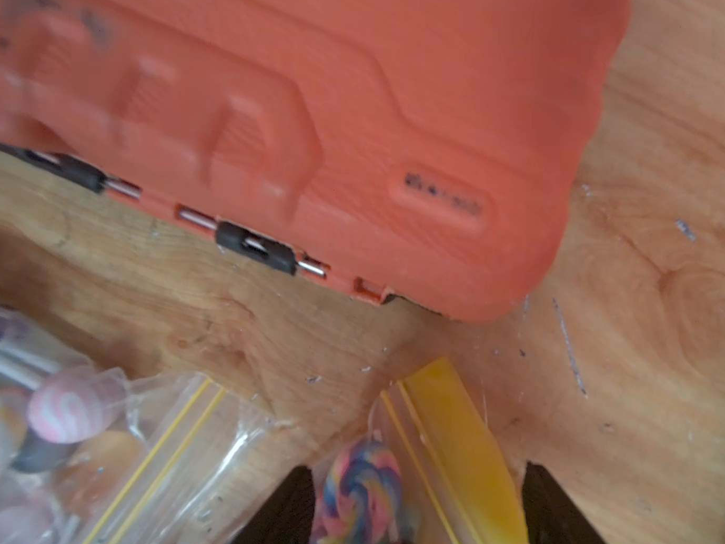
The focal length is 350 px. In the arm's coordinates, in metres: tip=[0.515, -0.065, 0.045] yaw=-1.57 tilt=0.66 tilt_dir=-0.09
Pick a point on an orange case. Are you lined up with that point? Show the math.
Orange case: at (340, 87)
Going straight down, the gripper lands at: (409, 457)
Gap right in the image: about -0.019 m
Gap up in the image: about 0.087 m
Image right, in the arm's axes = (cos(yaw), sin(yaw)) = (cos(-1.57), sin(-1.57)) = (0.001, -1.000)
Image up, in the arm's axes = (-sin(yaw), cos(yaw)) = (1.000, 0.001)
Move = gap right * image right + gap up * image up = -0.019 * (0.001, -1.000) + 0.087 * (1.000, 0.001) = (0.087, 0.019) m
New position = tip + move = (0.515, -0.065) + (0.087, 0.019) = (0.602, -0.046) m
Distance to move = sqrt(0.087^2 + 0.019^2) = 0.089 m
Lined up (within 0.02 m)? 0.089 >= 0.02, so no
